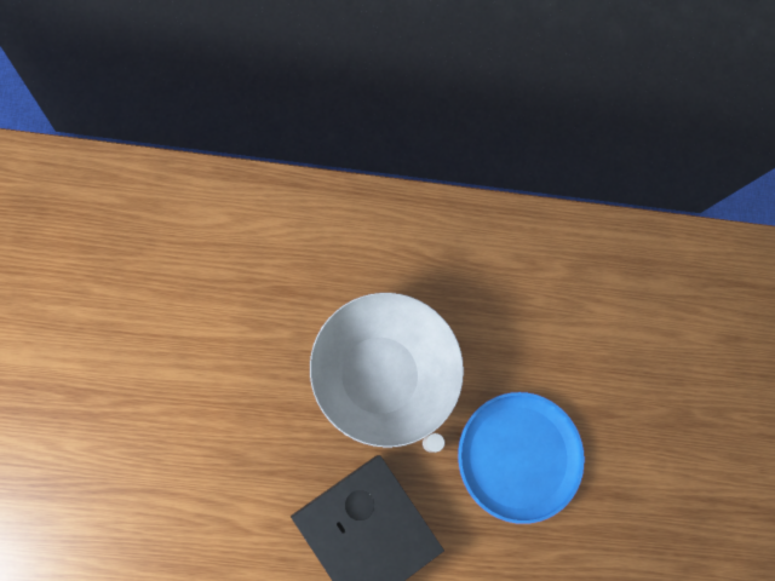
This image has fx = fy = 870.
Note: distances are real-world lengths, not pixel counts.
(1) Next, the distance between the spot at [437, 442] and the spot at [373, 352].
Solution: Approx. 11.4 cm
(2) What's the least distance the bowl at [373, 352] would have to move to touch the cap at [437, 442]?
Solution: Approx. 2.1 cm
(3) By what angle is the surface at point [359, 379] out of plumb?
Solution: Approx. 90 deg
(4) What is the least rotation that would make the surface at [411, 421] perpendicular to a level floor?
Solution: Approx. 35 deg
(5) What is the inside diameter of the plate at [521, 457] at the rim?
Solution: Approx. 12.8 cm
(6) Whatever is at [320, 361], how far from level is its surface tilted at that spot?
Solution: Approx. 62 deg
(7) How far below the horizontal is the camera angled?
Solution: Approx. 76 deg
